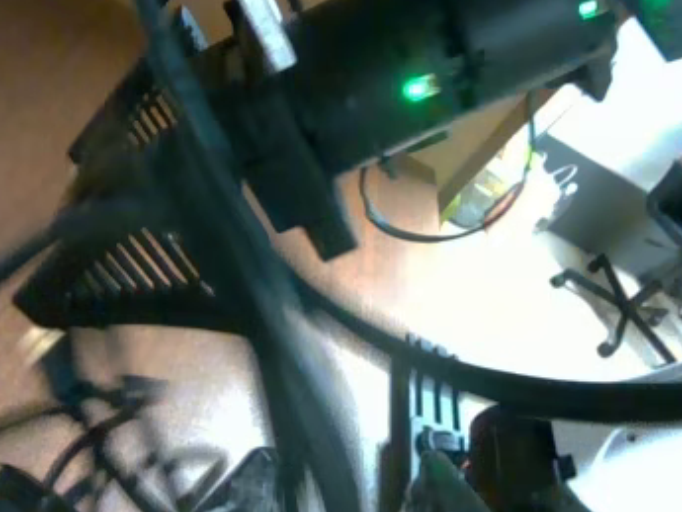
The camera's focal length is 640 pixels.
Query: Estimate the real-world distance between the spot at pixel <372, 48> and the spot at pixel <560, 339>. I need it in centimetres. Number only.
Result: 232.2
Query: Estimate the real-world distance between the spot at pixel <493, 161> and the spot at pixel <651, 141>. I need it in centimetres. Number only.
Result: 196.4
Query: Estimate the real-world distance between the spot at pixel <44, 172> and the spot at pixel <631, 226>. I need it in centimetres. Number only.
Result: 268.5
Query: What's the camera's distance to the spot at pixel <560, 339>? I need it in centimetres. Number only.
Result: 234.3
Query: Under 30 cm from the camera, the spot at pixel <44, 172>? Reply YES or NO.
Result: NO.
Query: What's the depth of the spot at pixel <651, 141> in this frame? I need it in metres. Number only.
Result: 2.529
